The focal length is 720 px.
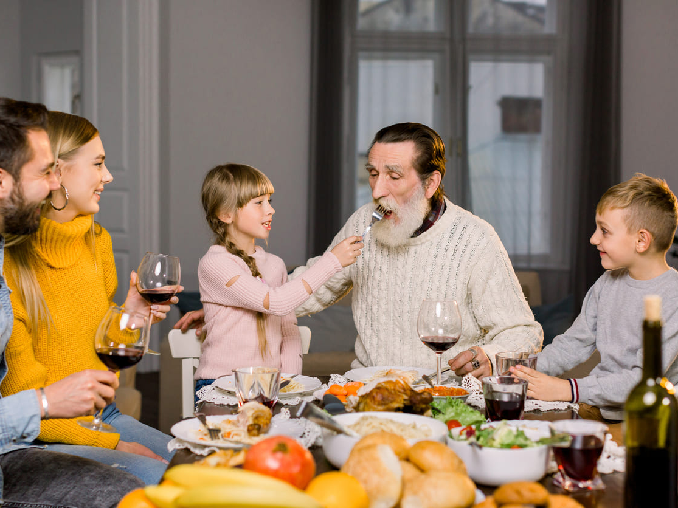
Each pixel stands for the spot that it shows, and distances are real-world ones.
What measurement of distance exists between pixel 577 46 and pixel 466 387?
5.13m

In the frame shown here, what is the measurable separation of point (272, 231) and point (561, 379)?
5000mm

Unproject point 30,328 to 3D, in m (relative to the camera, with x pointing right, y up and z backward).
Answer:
(-0.75, -0.18, -1.73)

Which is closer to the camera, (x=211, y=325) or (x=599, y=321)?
(x=599, y=321)

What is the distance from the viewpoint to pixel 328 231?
6363 millimetres

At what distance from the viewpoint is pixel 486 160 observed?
6230mm

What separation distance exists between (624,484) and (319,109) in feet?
18.3

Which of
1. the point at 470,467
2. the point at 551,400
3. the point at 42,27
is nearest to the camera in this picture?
the point at 470,467

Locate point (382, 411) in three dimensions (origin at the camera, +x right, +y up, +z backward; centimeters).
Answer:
(8, -28, -127)

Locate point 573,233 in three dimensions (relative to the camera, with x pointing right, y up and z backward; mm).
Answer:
(1991, 173, -6133)

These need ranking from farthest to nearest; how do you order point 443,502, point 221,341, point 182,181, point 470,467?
1. point 182,181
2. point 221,341
3. point 470,467
4. point 443,502

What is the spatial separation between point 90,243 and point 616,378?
1428 millimetres

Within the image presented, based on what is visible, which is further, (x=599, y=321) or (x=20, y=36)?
(x=20, y=36)

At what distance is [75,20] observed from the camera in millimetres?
6669

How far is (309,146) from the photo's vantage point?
6.45 m

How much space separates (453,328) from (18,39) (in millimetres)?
7011

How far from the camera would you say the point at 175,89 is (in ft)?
18.4

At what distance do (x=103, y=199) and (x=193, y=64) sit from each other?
1.31 meters

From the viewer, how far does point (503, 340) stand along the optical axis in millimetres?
2044

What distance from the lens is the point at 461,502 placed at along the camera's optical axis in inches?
35.4

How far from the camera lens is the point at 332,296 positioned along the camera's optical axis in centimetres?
245

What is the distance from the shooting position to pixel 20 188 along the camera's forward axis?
1.35 meters

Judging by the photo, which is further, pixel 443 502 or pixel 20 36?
pixel 20 36
